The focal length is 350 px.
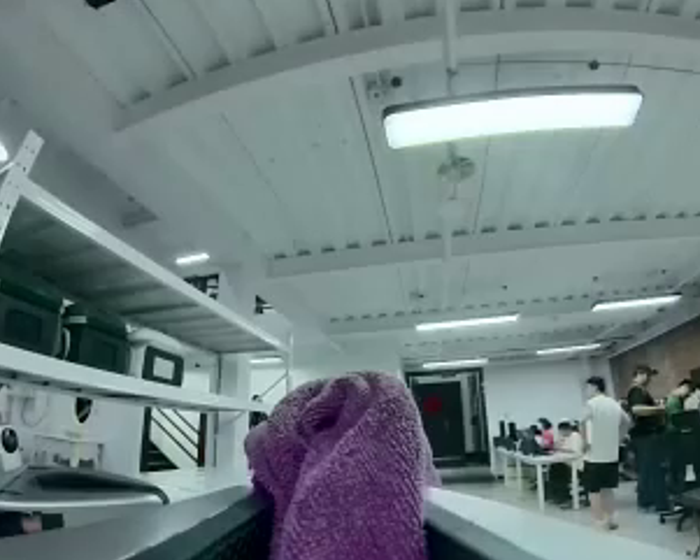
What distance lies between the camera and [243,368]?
8.533 feet

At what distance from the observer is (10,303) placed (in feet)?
2.441

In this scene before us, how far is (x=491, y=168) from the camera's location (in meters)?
2.314

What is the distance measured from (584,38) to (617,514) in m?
4.836

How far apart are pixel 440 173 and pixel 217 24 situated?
130.4 centimetres

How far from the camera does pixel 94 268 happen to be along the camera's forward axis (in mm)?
1160

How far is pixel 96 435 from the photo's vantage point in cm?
360.9

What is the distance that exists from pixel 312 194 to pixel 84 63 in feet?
5.402

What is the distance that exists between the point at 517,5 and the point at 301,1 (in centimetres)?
93.7

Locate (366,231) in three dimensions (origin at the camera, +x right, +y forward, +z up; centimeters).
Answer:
(14.1, 303.4, 42.3)

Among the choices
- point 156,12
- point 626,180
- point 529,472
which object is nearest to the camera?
point 156,12

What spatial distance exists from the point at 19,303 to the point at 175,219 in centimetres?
158.1

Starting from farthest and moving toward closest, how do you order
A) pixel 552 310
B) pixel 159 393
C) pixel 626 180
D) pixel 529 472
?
pixel 529 472
pixel 552 310
pixel 626 180
pixel 159 393

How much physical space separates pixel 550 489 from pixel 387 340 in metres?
3.467

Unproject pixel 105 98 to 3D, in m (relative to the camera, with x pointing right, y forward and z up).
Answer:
(-1.312, 1.588, 1.022)

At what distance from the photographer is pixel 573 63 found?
60.04 inches

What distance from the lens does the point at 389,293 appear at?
4296 millimetres

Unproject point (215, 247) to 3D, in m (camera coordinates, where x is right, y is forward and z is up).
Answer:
(-1.039, 2.613, 0.262)

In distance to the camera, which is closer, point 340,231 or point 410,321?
point 340,231

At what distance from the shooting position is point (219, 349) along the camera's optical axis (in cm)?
241.4

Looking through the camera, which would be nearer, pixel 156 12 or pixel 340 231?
pixel 156 12

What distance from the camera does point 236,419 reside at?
7.628 ft

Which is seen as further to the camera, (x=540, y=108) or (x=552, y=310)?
(x=552, y=310)
